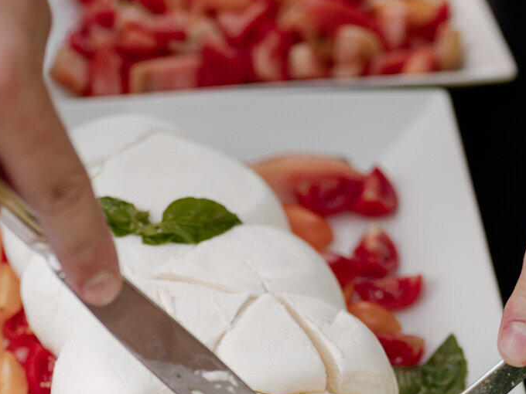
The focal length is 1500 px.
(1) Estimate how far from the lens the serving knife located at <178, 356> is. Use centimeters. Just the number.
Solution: 51.5
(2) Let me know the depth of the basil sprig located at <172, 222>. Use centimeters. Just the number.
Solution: 63.0
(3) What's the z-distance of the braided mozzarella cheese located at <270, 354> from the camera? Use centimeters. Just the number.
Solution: 57.1
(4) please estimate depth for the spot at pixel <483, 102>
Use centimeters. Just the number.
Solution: 84.6
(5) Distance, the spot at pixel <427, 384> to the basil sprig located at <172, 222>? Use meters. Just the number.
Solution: 0.127
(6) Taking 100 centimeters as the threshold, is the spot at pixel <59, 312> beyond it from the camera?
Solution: no
